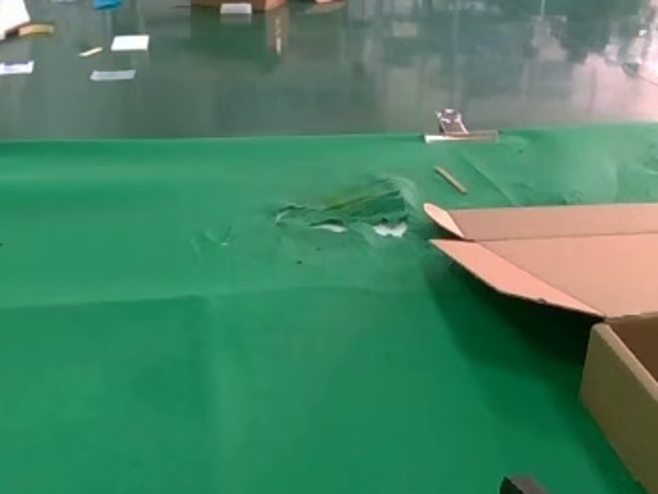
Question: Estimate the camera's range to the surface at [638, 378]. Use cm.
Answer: 39.3 centimeters from the camera.

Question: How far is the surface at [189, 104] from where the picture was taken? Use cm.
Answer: Somewhere near 283.6 centimeters.

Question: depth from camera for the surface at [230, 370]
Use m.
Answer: Maybe 0.461 meters.

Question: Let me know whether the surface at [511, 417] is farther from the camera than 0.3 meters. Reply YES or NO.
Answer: YES

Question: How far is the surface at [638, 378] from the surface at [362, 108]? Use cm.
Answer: roughly 254.5 centimeters

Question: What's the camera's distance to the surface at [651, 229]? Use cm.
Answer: Roughly 62.7 centimeters.

